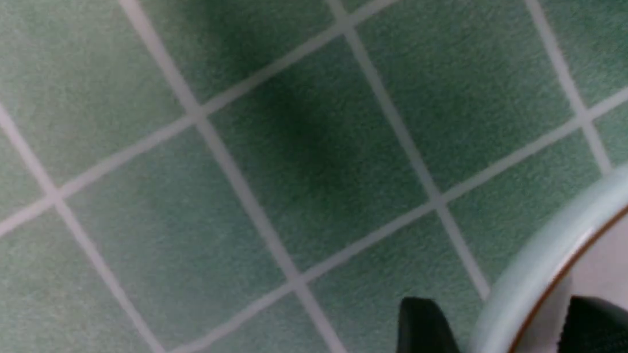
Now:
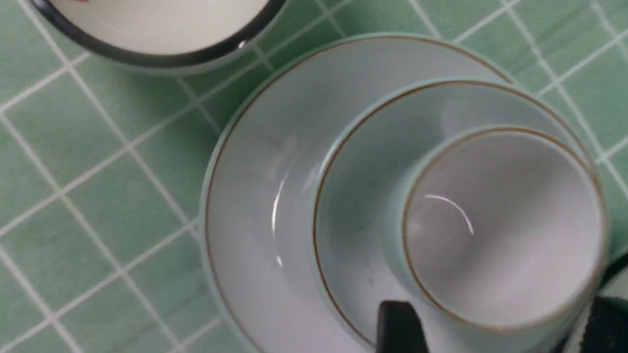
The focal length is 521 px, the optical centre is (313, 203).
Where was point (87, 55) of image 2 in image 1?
out of view
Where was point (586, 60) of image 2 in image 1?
out of view
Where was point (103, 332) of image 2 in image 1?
out of view
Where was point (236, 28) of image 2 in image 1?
out of view
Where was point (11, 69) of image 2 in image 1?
out of view
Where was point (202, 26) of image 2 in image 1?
out of view
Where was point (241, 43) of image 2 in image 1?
out of view
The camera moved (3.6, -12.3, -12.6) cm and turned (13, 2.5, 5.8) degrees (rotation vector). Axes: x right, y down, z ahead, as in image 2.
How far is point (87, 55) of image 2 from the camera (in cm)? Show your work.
In image 1: out of view, so can't triangulate
Estimated depth: about 24.9 cm
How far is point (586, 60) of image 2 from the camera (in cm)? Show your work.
In image 1: out of view, so can't triangulate
Estimated depth: about 27.2 cm
